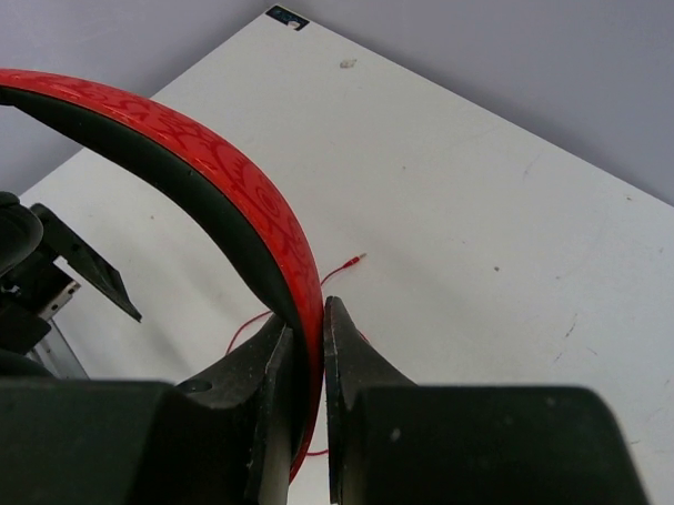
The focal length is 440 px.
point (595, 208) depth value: 58.1 centimeters
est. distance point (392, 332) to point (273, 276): 45.8 centimeters
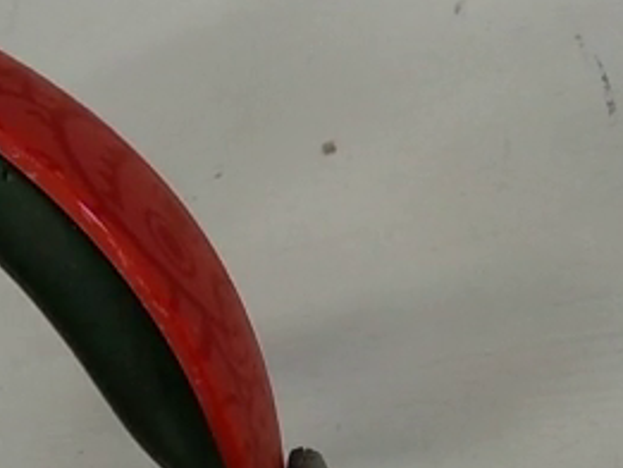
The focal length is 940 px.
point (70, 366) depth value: 44.7 centimeters
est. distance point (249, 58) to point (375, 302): 12.7 centimeters
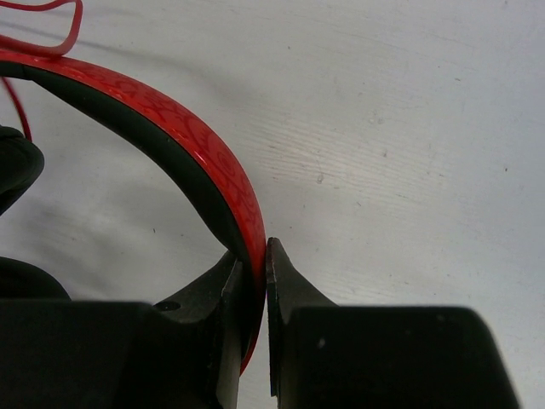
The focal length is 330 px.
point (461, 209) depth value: 22.8 centimeters
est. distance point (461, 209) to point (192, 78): 20.7 centimeters
